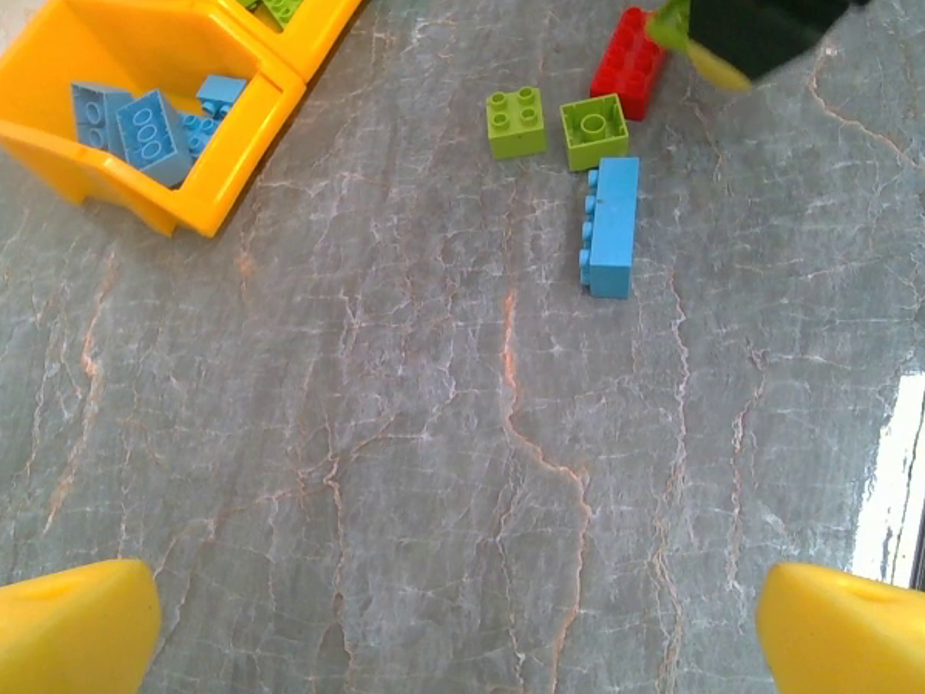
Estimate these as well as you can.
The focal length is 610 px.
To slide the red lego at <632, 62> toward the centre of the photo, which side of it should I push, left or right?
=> Right
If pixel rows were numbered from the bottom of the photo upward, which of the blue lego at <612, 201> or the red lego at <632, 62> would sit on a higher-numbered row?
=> The red lego
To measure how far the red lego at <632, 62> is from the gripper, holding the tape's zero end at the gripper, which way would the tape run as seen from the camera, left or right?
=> Right
